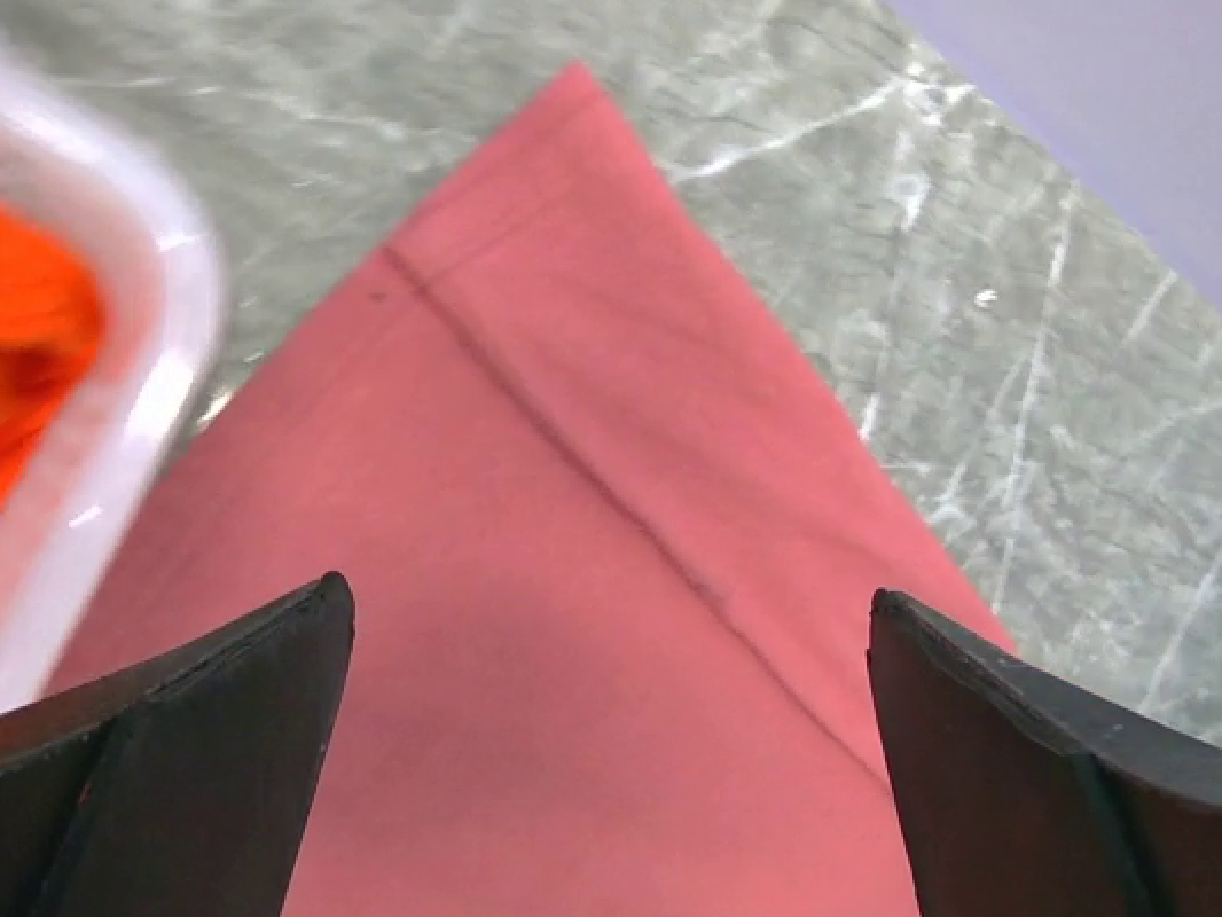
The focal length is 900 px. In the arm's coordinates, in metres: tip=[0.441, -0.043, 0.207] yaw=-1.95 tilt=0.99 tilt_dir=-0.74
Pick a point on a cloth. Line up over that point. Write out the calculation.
Cloth: at (604, 819)
Going straight down, the gripper lands at: (377, 556)
Error right in the picture ≈ 0.091 m
Error up in the picture ≈ -0.106 m
Picture right, in the arm's axes = (cos(yaw), sin(yaw)) = (cos(-1.95), sin(-1.95)) = (-0.370, -0.929)
Picture up, in the arm's axes = (-sin(yaw), cos(yaw)) = (0.929, -0.370)
Move = error right · picture right + error up · picture up = 0.091 · (-0.370, -0.929) + (-0.106) · (0.929, -0.370) = (-0.132, -0.045) m
New position = tip + move = (0.441, -0.043) + (-0.132, -0.045) = (0.309, -0.088) m
Length of the move = √((-0.132)² + (-0.045)²) = 0.139 m
Lined up before the move (within 0.02 m)? 0.139 ≥ 0.02, so no
